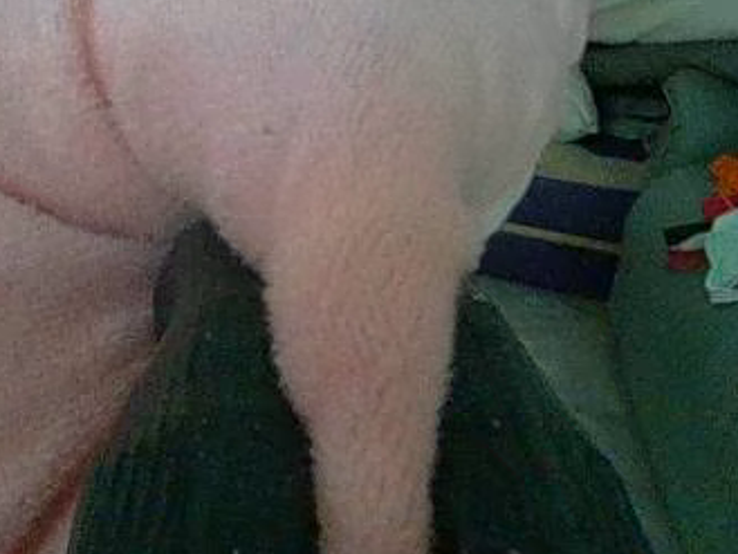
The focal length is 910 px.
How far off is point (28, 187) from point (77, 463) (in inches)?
1.15

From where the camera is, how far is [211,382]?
63mm

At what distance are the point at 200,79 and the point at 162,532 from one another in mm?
40

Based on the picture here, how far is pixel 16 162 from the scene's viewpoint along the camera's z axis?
0.304 feet

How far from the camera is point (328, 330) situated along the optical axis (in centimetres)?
6.4

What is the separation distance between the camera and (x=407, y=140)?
0.069 meters

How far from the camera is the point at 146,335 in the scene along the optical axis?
0.324ft

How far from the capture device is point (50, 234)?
0.314ft

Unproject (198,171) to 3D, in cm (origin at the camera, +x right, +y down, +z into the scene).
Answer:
(-1.5, -1.0, 8.2)

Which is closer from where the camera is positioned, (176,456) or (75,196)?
(176,456)

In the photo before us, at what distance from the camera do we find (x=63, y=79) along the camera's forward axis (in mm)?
88

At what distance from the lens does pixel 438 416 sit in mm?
64

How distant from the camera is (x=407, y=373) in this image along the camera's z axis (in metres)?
0.064

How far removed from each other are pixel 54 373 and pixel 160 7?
0.130 ft

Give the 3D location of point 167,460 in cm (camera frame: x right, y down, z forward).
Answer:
(-1.3, 1.2, 5.9)

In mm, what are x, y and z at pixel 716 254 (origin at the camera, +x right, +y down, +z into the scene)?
(439, -32, 1244)

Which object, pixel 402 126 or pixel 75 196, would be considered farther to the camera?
pixel 75 196

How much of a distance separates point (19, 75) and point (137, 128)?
0.016 metres

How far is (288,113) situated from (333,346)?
2.0 cm

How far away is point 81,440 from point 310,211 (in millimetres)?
41
